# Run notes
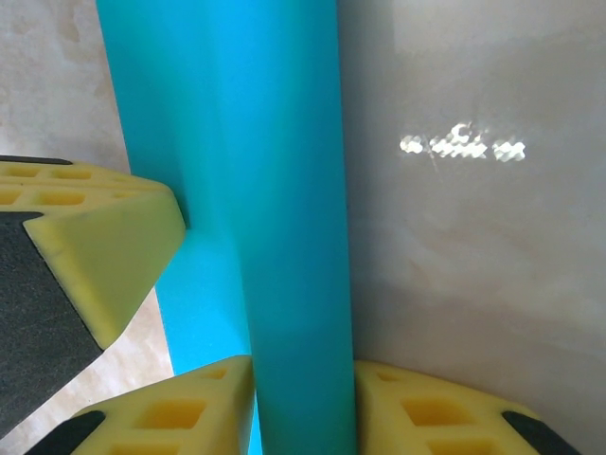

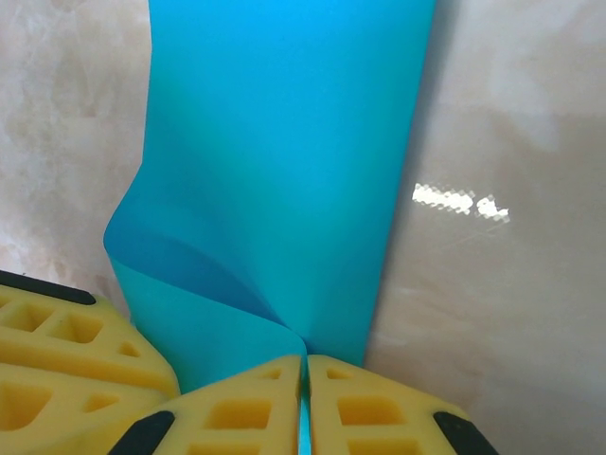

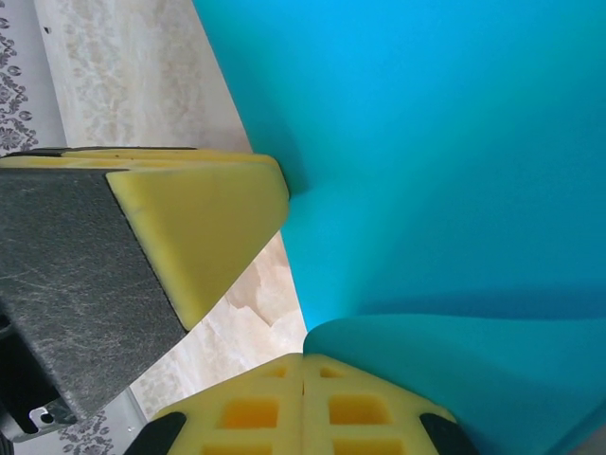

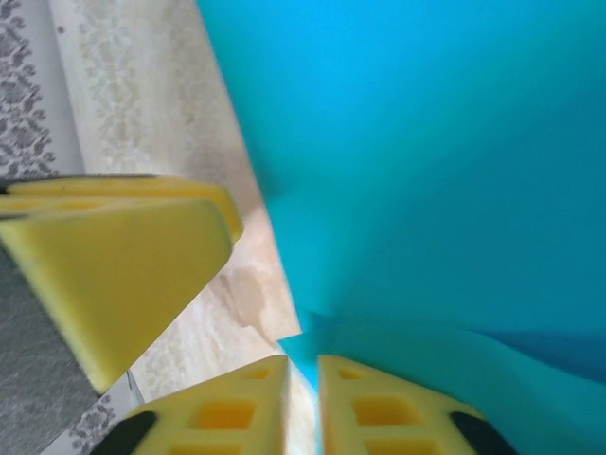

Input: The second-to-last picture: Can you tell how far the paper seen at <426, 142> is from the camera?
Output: Roughly 2.7 inches
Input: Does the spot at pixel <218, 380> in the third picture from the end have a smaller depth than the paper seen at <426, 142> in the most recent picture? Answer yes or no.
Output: No
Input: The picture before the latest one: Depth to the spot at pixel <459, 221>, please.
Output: Roughly 2.6 inches
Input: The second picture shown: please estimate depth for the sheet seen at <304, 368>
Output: Roughly 3.3 inches
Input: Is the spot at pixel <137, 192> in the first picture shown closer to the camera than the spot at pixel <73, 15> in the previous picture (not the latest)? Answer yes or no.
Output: Yes
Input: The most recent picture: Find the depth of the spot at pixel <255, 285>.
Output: Roughly 5.2 inches
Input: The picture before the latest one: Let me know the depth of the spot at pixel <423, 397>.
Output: Roughly 2.7 inches
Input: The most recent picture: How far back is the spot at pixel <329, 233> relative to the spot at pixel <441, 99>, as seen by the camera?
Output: Roughly 1.3 inches
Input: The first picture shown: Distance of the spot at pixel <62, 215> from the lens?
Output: Roughly 2.7 inches
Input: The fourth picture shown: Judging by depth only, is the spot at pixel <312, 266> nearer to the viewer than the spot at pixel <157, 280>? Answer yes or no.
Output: No
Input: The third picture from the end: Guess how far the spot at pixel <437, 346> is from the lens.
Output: Roughly 3.2 inches
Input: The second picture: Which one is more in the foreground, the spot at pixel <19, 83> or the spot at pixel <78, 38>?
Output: The spot at pixel <78, 38>
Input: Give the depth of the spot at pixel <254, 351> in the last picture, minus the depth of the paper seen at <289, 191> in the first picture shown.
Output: 3.3 inches
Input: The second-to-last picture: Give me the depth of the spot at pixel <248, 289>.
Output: Roughly 5.7 inches
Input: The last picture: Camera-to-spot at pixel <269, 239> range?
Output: Roughly 4.6 inches
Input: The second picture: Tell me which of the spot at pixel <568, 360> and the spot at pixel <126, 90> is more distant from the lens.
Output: The spot at pixel <126, 90>
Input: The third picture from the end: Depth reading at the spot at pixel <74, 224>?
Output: Roughly 6.2 inches
